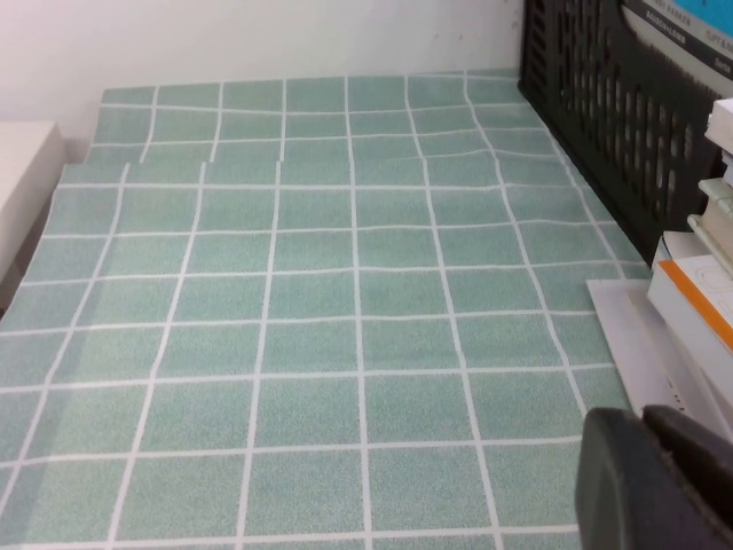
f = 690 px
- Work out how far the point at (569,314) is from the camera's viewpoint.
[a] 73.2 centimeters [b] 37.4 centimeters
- b
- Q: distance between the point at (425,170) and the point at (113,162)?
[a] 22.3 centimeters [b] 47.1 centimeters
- a
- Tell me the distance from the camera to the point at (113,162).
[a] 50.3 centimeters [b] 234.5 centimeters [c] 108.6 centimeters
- a
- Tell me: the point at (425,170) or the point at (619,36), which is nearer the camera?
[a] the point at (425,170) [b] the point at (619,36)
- b
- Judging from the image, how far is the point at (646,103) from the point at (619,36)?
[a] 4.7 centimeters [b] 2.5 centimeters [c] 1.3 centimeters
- a
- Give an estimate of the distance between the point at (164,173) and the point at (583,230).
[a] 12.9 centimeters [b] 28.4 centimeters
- b
